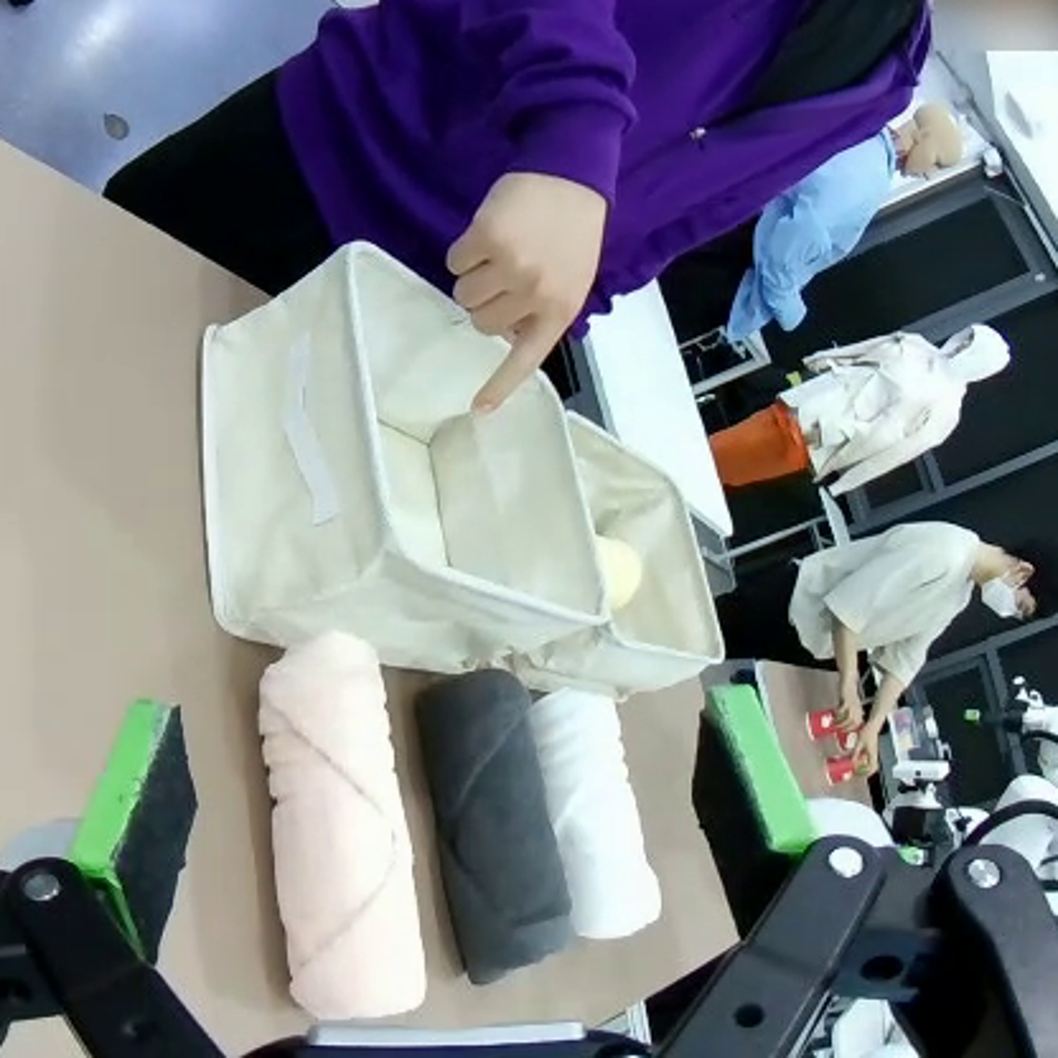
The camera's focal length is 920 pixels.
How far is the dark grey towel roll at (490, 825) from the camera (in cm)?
63.2
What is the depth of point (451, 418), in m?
0.786
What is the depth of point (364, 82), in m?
0.708
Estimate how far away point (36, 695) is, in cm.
40.3
